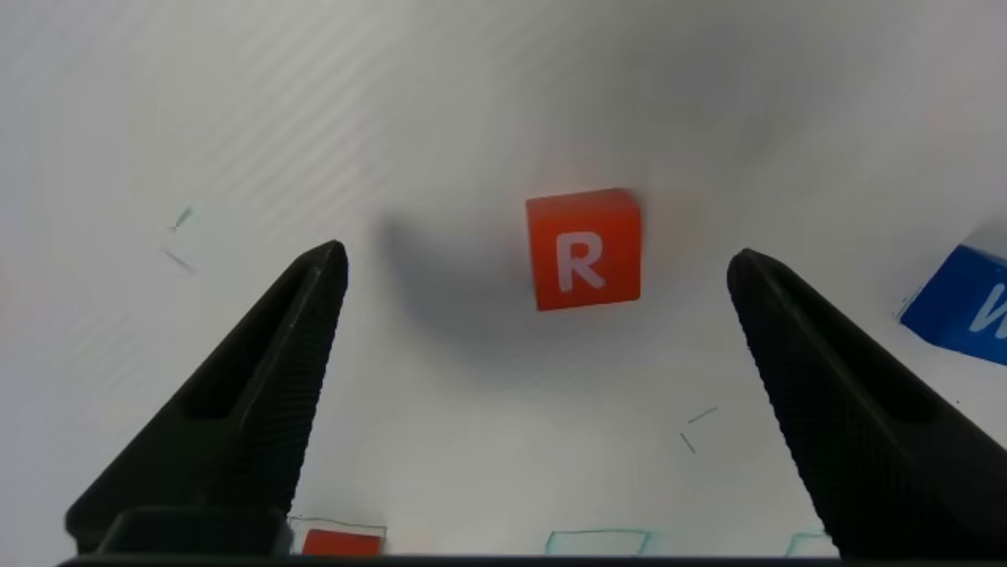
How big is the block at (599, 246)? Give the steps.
Actual size ≈ 3.0 cm
Edges: (530, 255), (641, 242)
Apparent size = sqrt((641 - 530)^2 + (255 - 242)^2) = 112 px
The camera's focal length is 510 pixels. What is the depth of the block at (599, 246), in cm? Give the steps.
Distance = focal length * actual size / apparent size = 510 * 3.0 / 112 = 13.7 cm
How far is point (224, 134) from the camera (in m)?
0.135
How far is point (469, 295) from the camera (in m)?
0.160
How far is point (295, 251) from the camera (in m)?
0.151
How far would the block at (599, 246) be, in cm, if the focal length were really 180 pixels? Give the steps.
Distance = focal length * actual size / apparent size = 180 * 3.0 / 112 = 4.8 cm
